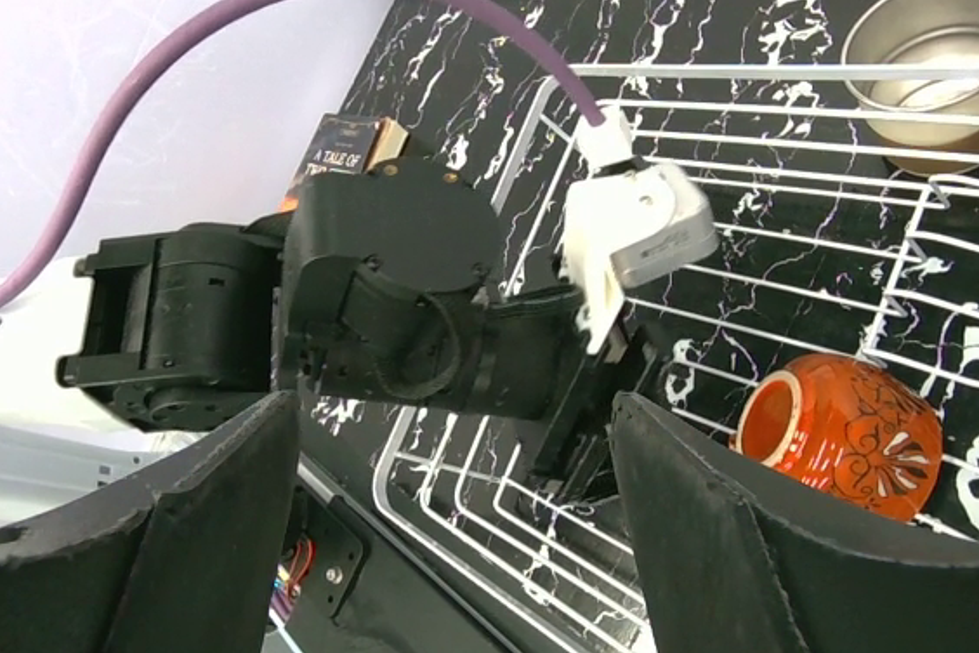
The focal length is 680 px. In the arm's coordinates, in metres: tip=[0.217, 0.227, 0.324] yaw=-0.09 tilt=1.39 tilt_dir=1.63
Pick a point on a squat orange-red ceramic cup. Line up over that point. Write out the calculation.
Squat orange-red ceramic cup: at (827, 421)
Spot straight below the gripper: (817, 557)
Offset right in the image ≈ 0.040 m
Offset up in the image ≈ 0.041 m
Image right, in the arm's axes = (cos(yaw), sin(yaw)) = (cos(-0.09), sin(-0.09)) = (0.996, -0.090)
Image up, in the arm's axes = (-sin(yaw), cos(yaw)) = (0.090, 0.996)
Move = offset right · image right + offset up · image up = 0.040 · (0.996, -0.090) + 0.041 · (0.090, 0.996) = (0.044, 0.037) m
Goal = tip + move = (0.217, 0.227) + (0.044, 0.037) = (0.261, 0.264) m
Distance to move = √(0.044² + 0.037²) = 0.057 m
Lined up to begin with (within 0.02 m)? 0.057 ≥ 0.02, so no
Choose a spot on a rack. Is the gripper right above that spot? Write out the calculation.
Rack: at (854, 256)
Spot straight below the gripper: (817, 557)
Offset right in the image ≈ 0.059 m
Offset up in the image ≈ 0.164 m
Image right, in the arm's axes = (cos(yaw), sin(yaw)) = (cos(-0.09), sin(-0.09)) = (0.996, -0.090)
Image up, in the arm's axes = (-sin(yaw), cos(yaw)) = (0.090, 0.996)
Move = offset right · image right + offset up · image up = 0.059 · (0.996, -0.090) + 0.164 · (0.090, 0.996) = (0.074, 0.158) m
Goal = tip + move = (0.217, 0.227) + (0.074, 0.158) = (0.291, 0.385) m
Distance to move = √(0.074² + 0.158²) = 0.174 m
Lined up (within 0.02 m)? 0.174 ≥ 0.02, so no
